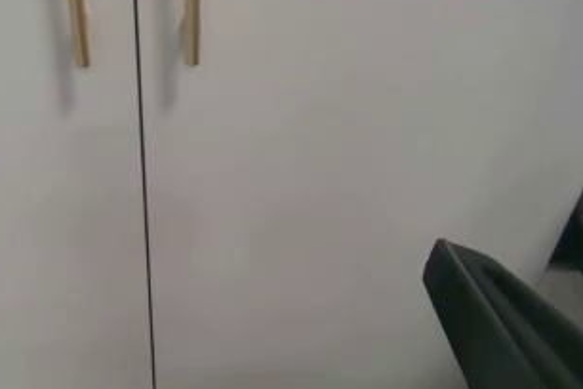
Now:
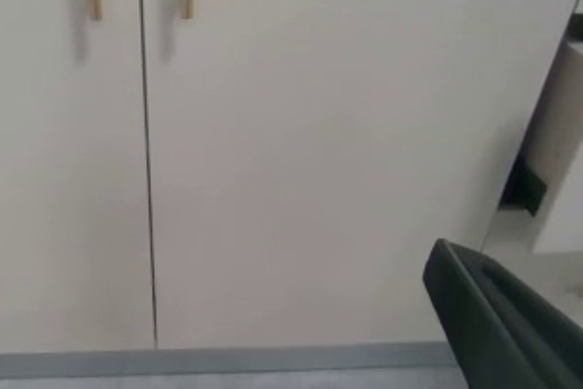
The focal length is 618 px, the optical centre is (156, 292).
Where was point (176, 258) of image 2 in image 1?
[178, 323]
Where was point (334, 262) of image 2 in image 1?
[357, 326]
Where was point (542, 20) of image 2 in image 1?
out of view
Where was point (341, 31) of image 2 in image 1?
[376, 76]
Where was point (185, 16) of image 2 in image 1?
[191, 62]
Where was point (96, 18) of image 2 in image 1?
[83, 63]
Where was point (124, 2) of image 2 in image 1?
[117, 44]
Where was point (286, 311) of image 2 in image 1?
[302, 377]
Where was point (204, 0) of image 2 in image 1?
[213, 41]
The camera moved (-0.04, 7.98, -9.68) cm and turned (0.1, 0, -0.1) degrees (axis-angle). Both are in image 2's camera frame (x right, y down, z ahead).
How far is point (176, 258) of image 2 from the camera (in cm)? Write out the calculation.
In image 1: (178, 323)
Lens distortion: small
Corrected for the turn = (178, 323) rotated by (-0.1, 0, 0.1) degrees = (178, 324)
Parallax in y = 324 - 258 = 66 px
Pixels from centre = 324 - 292 = 32 px
Depth = (focal length × move down - pixels from centre × move ahead) / parallax = (618 × 7.98 - 32 × (-9.68)) / 66 = (4931.64 - (-309.76)) / 66 = 5241.4 / 66 = 79.4 cm
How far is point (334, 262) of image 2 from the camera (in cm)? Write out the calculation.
In image 1: (357, 326)
Lens distortion: small
Corrected for the turn = (357, 326) rotated by (-0.1, 0, 0.1) degrees = (357, 327)
Parallax in y = 327 - 262 = 65 px
Pixels from centre = 327 - 292 = 35 px
Depth = (focal length × move down - pixels from centre × move ahead) / parallax = (618 × 7.98 - 35 × (-9.68)) / 65 = (4931.64 - (-338.8)) / 65 = 5270.44 / 65 = 81.1 cm
